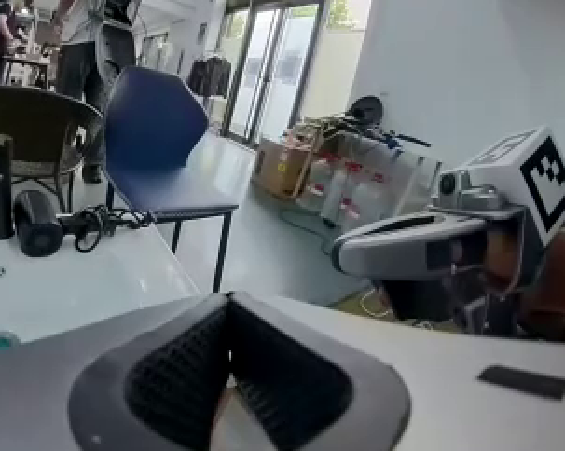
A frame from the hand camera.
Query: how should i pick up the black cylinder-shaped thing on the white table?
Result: grip it gently around its body and make sure the cable next to it doesn't snag.
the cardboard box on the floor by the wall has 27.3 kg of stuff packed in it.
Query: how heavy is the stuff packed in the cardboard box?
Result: the stuff in the box weighs 27.3 kg.
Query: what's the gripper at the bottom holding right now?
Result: nothing visible
Query: Work out whether the spot located at 36,222 or the point at 377,166 is the more distant one.
Result: the point at 377,166
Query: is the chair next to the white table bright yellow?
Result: no, it's dark blue.
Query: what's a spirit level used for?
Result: it's used to check whether a surface is perfectly horizontal or vertical.
Query: How far away does the point at 282,220 sit from the point where this was shot?
Result: 2.14m
Query: Distance, the point at 41,25 to the point at 377,166?
Result: 6.43m
